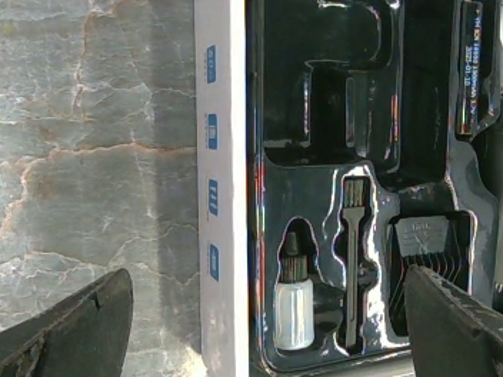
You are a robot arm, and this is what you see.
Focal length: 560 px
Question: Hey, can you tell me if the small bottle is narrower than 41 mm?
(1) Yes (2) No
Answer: (1)

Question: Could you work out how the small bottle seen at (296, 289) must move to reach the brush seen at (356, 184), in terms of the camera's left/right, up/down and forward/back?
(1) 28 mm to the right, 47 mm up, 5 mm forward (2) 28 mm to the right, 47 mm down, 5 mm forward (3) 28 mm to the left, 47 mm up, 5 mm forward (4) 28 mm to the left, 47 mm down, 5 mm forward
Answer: (1)

